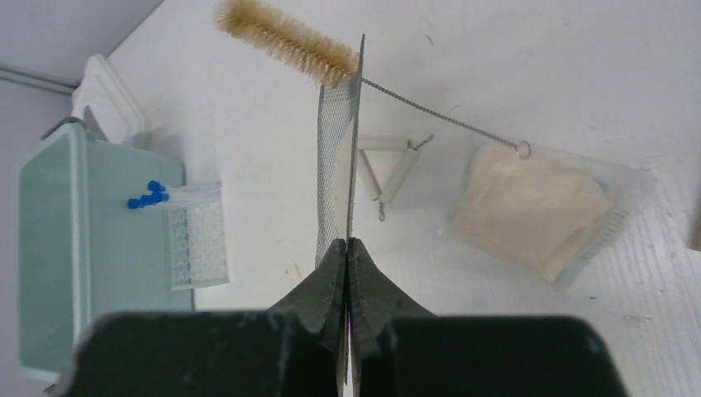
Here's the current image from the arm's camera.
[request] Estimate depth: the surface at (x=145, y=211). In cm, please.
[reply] 45.3 cm
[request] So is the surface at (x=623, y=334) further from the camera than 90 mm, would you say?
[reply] yes
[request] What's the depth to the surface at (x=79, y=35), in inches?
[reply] 26.0 in
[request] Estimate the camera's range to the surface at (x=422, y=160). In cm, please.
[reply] 31.3 cm
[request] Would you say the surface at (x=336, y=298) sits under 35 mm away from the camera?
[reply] no
